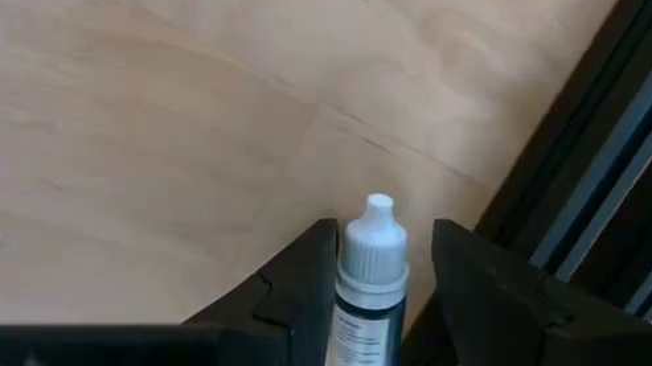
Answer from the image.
Camera-to-black frame rail seen at column 615, row 175 range? In centimetres, please. A rough figure will do. Say it as you would aloud.
twelve centimetres
If I'm looking through this camera, how far away is the point at column 314, row 188? In centimetres, please. A rough figure will do. Say it as you would aloud.
ten centimetres
Camera-wise, the point at column 216, row 147 or the point at column 616, row 303, which is closer?
the point at column 216, row 147
What distance separates the point at column 318, row 271 from the camera? In centimetres, please. A rough figure will do. Say it as you would aloud.
eight centimetres
